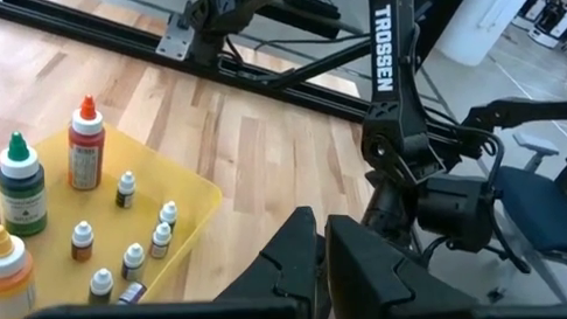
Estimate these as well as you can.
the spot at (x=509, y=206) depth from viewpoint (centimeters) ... 172.5
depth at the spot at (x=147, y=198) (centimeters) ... 46.1
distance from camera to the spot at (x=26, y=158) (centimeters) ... 32.5
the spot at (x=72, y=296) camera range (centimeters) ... 35.1
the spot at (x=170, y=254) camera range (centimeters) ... 41.8
